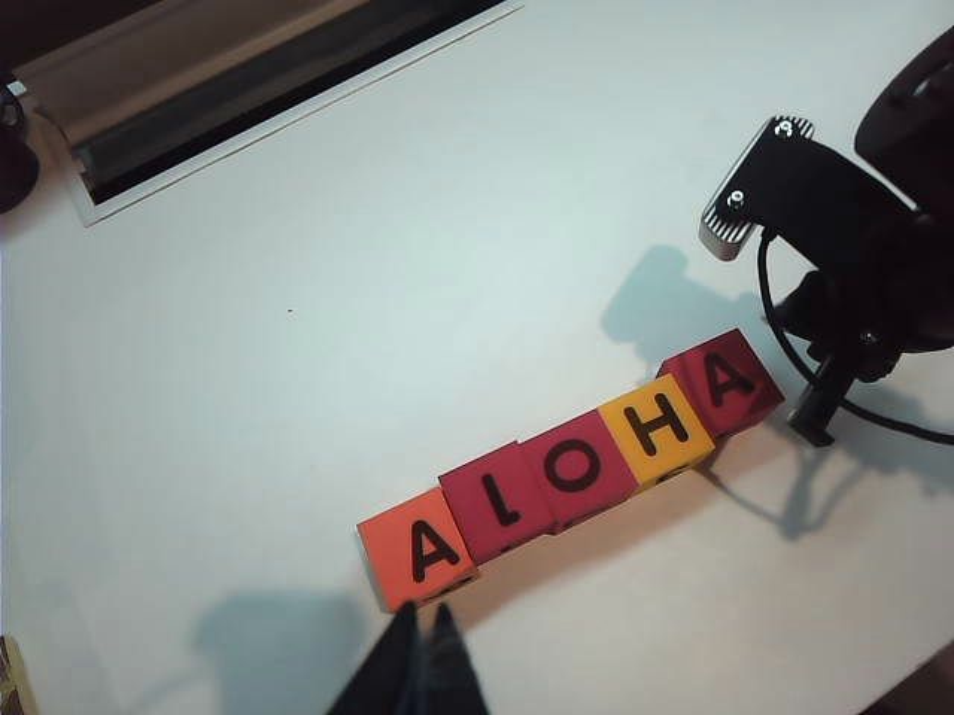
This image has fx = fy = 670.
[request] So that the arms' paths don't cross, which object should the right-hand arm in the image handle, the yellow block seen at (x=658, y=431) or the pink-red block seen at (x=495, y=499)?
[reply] the yellow block
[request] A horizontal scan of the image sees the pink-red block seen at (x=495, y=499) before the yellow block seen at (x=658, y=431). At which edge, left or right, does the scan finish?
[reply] right
